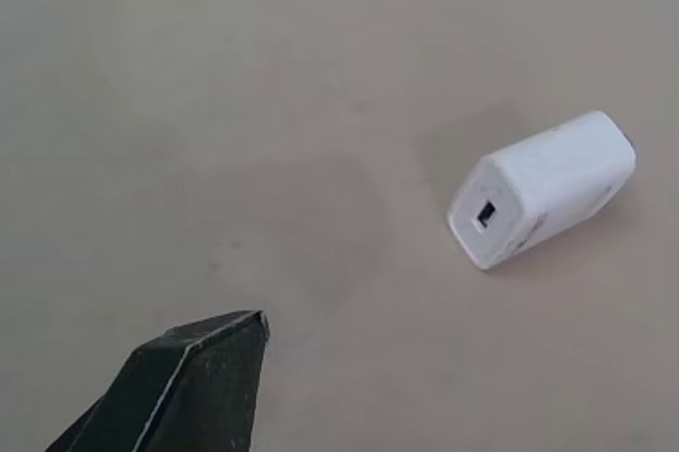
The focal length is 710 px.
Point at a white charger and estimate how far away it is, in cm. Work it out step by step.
Position in the image: (547, 183)
Opposite edges: (452, 230), (628, 142)
Size in the image = √((628 - 452)² + (230 - 142)²) = 197 px
Real size ≈ 5.2 cm
Depth = focal length · real size / size in the image = 710 · 5.2 / 197 = 18.7 cm
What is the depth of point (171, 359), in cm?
7.3
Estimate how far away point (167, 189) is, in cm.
17.4
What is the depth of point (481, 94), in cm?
22.1
